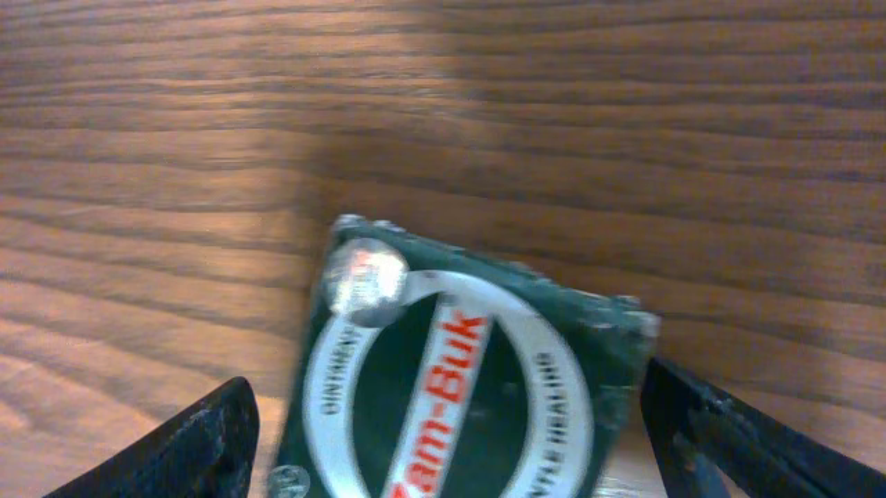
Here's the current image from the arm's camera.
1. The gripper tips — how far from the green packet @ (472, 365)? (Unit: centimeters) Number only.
1.9
